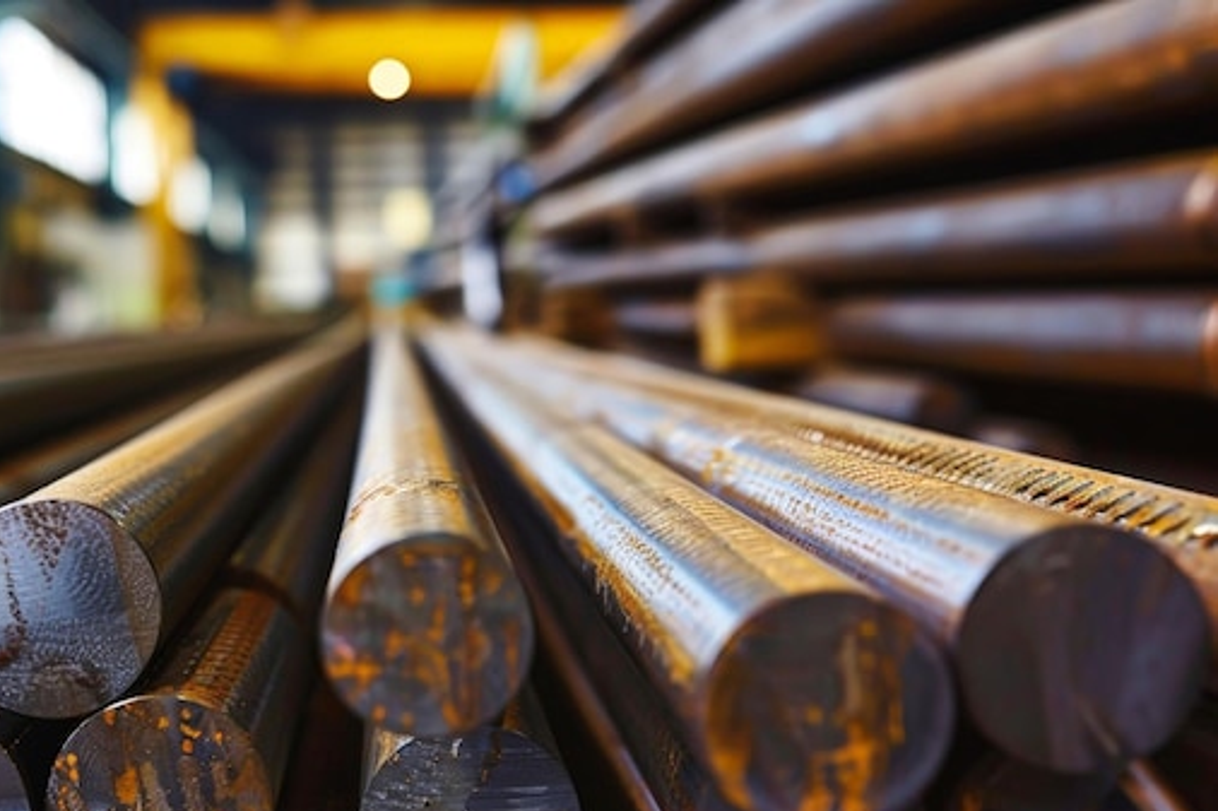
What would you say the width of the cut end of rod at x=1081, y=650 is? Report lengths in inches. Just the number.

3.2

What's the distance from my viewpoint to the metal rod at x=942, y=564? Report lengths in inches. Just the number.

22.0

Camera-to-cut end of rod at x=1081, y=650 range? Report lengths in inches. Just the number.

21.4

